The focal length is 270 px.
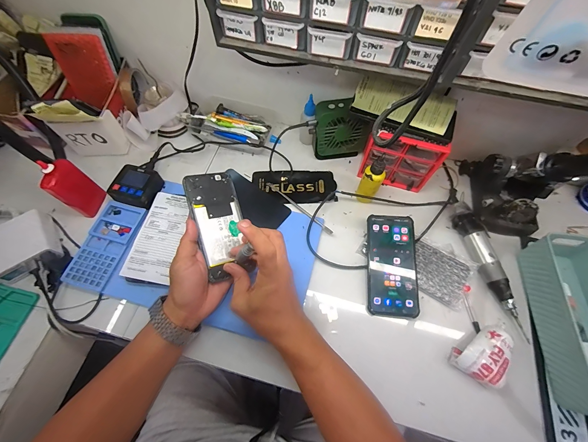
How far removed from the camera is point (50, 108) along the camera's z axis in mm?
405

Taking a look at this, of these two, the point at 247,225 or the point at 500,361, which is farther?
the point at 500,361

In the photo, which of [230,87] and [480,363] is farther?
[230,87]

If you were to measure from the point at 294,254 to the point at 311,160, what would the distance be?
0.684 ft

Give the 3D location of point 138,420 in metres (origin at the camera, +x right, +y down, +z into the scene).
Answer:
(-0.204, 0.261, 0.353)

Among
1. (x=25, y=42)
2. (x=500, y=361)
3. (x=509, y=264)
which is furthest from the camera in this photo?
(x=25, y=42)

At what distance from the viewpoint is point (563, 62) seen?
4.21 inches

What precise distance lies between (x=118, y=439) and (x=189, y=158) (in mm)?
455

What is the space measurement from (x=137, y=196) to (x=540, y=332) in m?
0.680

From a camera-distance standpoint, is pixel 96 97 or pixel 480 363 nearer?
pixel 480 363

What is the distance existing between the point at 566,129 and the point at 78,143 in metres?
0.878

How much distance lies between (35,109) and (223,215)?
32.2cm

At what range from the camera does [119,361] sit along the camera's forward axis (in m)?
0.354

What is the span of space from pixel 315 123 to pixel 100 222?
0.416 m

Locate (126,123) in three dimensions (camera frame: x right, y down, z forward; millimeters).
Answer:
(-320, -186, 515)

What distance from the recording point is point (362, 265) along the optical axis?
0.457 meters

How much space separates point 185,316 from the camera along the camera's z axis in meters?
0.359

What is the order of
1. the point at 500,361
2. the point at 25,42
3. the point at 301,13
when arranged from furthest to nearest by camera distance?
the point at 25,42 → the point at 500,361 → the point at 301,13

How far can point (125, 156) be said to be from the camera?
1.831 feet

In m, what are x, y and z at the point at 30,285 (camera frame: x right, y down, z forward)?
(-0.433, 0.106, 0.443)

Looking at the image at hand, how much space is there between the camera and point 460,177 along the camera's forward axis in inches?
21.30

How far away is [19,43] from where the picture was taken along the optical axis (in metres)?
0.519

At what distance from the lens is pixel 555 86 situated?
0.118 m
